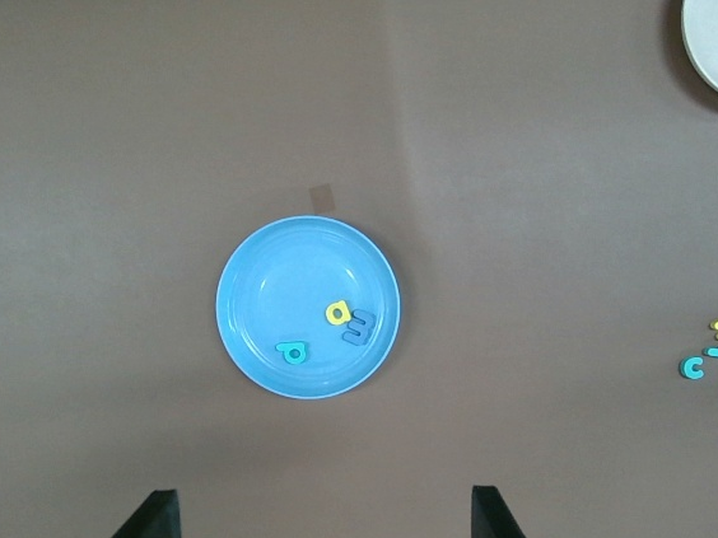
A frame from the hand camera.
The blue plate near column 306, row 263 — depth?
546mm.
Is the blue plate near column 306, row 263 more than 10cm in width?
Yes.
